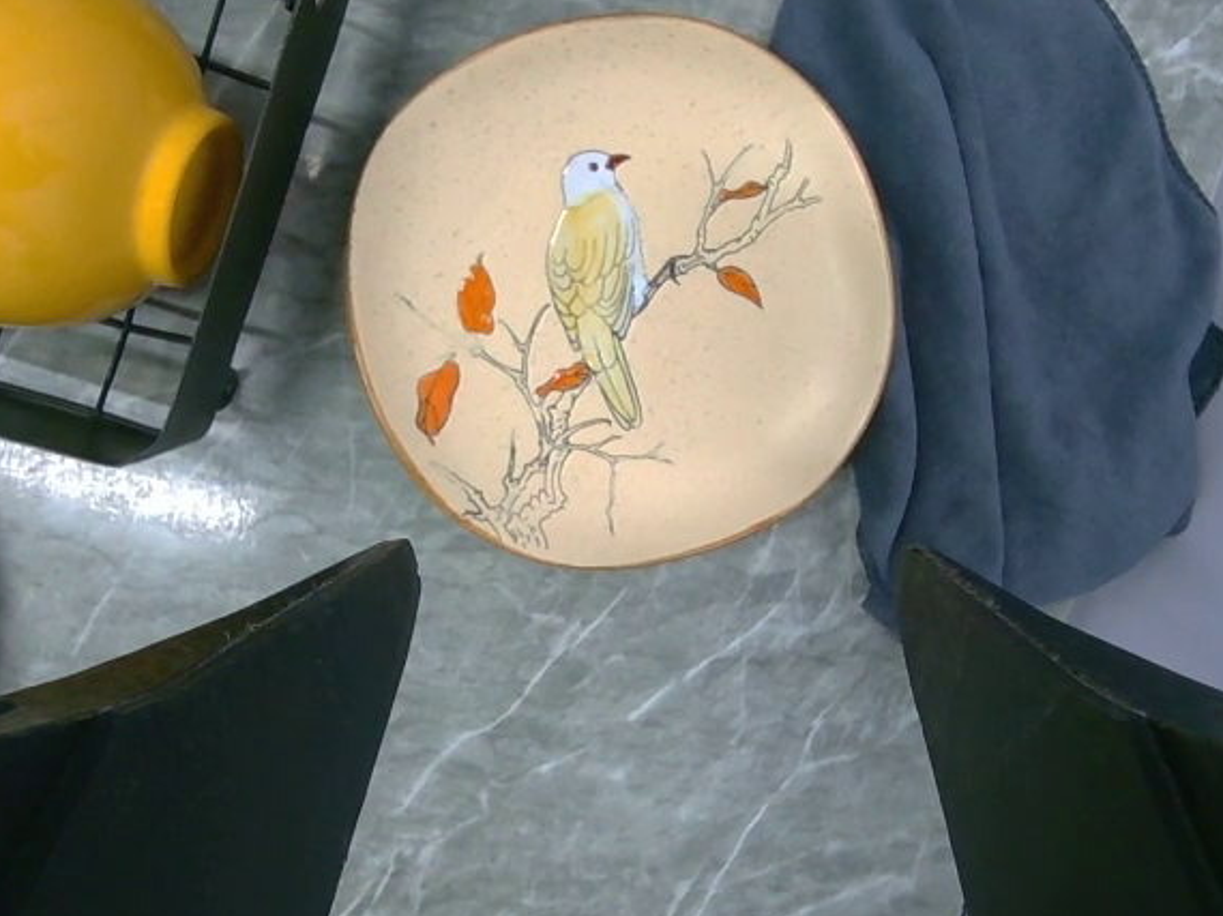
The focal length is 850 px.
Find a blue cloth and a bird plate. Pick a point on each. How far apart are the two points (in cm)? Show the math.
Blue cloth: at (1024, 451), depth ≈ 35.2 cm
Bird plate: at (619, 275), depth ≈ 32.2 cm
Offset in the image plane ≈ 18.0 cm
Depth offset = 35.2 - 32.2 = 3.0 cm
Total distance = sqrt(offset in the image plane^2 + depth offset^2) = sqrt(18.0^2 + 3.0^2) = 18.2 cm
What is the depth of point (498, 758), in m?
0.36
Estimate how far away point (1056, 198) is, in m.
0.36
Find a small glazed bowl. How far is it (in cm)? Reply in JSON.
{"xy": [110, 164], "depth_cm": 21.3}
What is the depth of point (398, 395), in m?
0.30
